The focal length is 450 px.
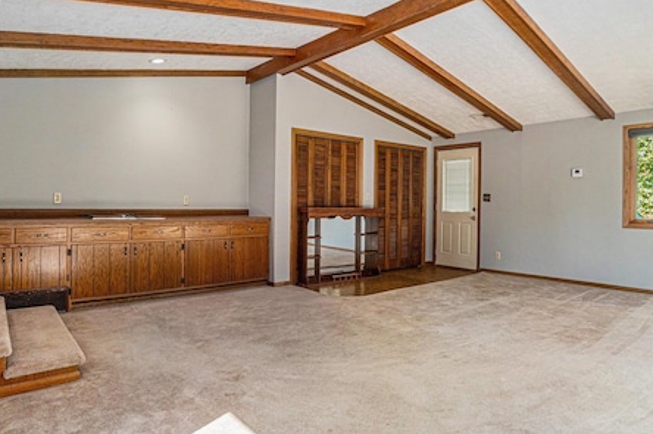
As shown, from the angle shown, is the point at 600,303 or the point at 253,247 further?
the point at 253,247

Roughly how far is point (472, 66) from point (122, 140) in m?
4.21

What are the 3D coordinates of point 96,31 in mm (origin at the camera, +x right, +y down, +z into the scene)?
(-2028, -1643, 4039)

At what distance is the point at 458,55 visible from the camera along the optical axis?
16.2ft

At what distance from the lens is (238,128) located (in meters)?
6.33

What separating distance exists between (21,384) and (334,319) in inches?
96.4

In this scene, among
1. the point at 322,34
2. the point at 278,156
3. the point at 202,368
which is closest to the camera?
the point at 202,368

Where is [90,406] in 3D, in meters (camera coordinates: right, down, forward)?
(-1.30, 1.05, 2.62)

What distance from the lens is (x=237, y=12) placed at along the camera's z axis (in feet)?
11.9

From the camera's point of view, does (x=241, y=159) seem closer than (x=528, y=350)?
No

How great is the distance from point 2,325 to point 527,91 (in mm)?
5799

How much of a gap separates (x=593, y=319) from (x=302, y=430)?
3419mm

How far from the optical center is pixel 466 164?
7.54 metres

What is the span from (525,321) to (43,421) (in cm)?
389

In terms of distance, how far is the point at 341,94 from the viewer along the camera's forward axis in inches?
260

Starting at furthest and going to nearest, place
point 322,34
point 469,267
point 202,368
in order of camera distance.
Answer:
point 469,267 > point 322,34 > point 202,368

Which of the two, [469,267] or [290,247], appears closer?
[290,247]

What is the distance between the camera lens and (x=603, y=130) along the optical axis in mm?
5871

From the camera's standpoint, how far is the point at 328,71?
235 inches

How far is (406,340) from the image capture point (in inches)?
148

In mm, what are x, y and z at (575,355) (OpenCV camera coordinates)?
(1898, 1047, 3411)

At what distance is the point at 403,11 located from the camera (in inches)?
152

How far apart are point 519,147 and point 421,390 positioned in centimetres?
510
